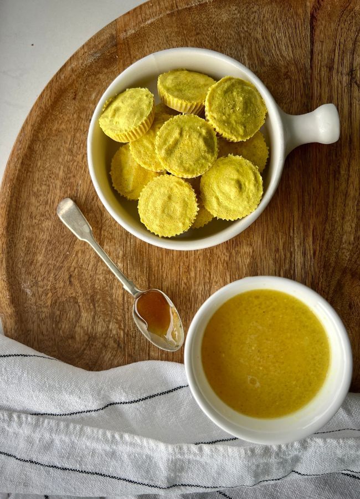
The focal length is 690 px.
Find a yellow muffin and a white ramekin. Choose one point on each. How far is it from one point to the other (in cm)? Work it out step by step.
Yellow muffin: at (235, 108), depth ≈ 45.9 cm
White ramekin: at (273, 132), depth ≈ 46.9 cm
Offset across the image ≈ 3.0 cm
Depth offset = 46.9 - 45.9 = 1.0 cm
Total distance = √(offset across the image² + depth offset²) = √(3.0² + 1.0²) = 3.2 cm
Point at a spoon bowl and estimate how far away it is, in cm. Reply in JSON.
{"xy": [171, 329], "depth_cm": 51.2}
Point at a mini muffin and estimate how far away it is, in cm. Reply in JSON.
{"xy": [186, 146], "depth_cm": 45.9}
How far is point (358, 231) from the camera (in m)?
0.509
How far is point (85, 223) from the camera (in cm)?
51.1
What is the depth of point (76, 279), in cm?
52.0
